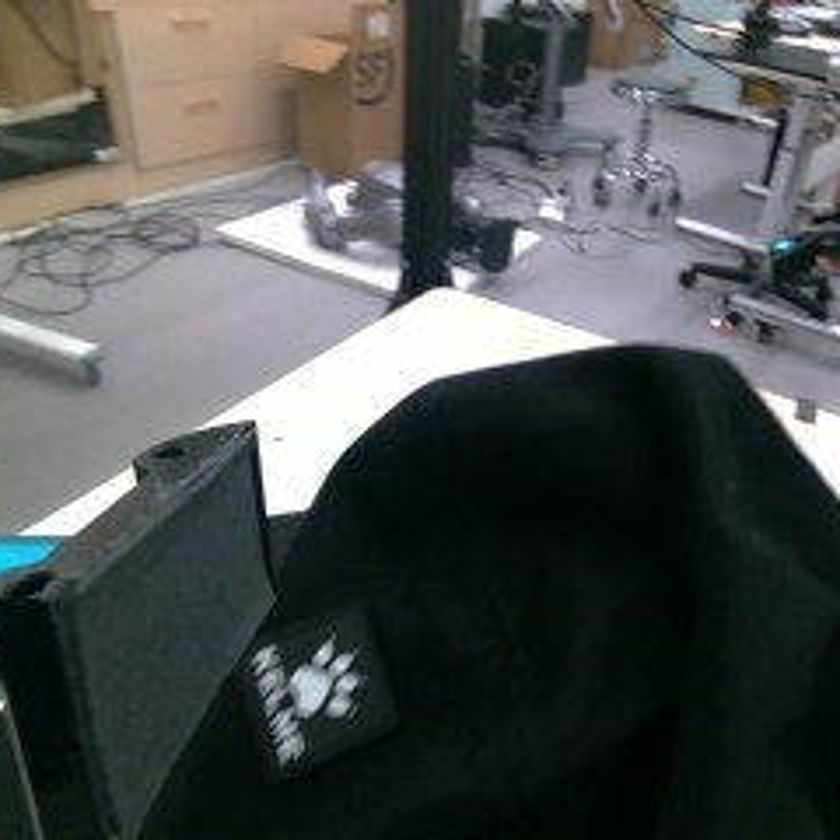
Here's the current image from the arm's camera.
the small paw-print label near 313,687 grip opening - 3 cm
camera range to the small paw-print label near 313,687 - 17 cm
